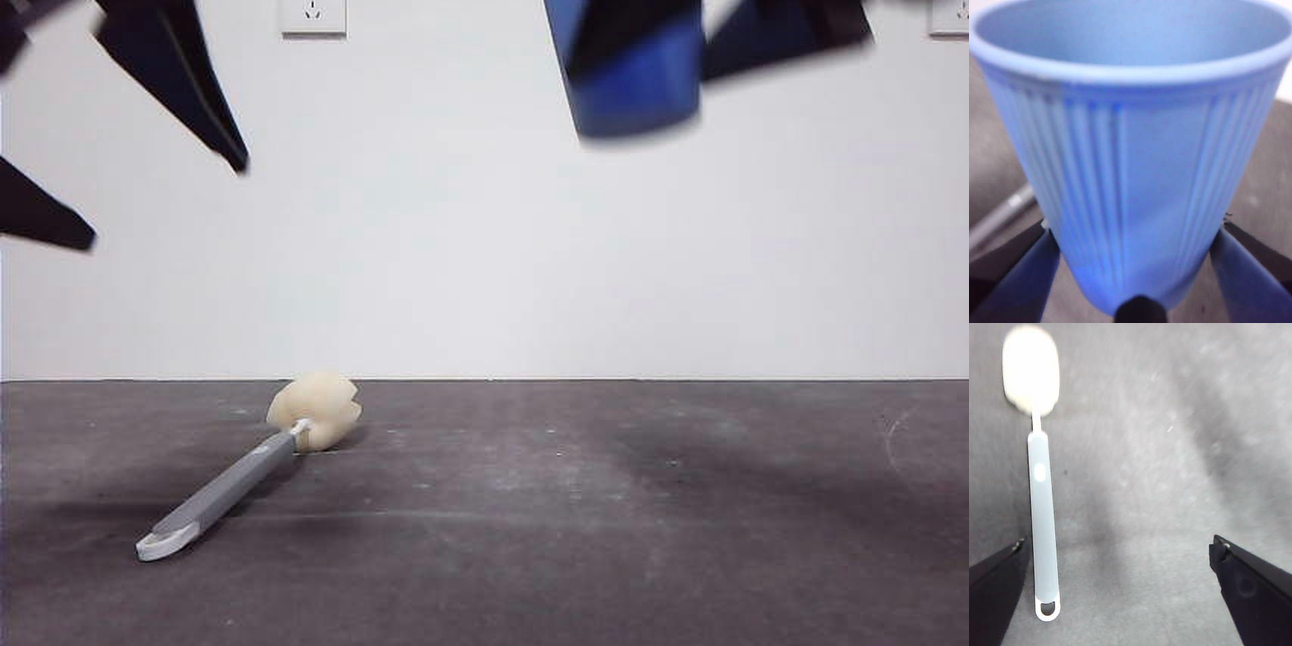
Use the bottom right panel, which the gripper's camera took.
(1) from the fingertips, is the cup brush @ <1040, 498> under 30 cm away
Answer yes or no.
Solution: yes
